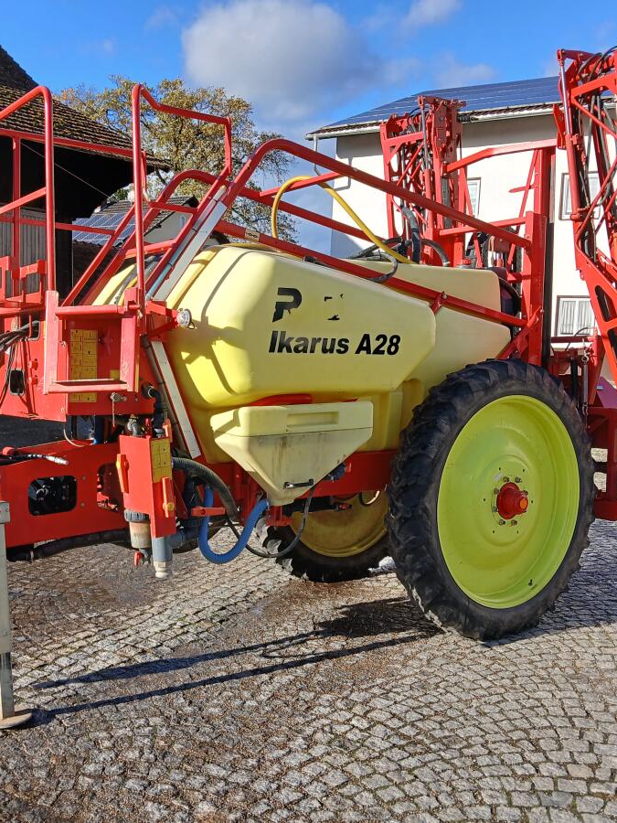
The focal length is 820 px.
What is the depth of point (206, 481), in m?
4.037
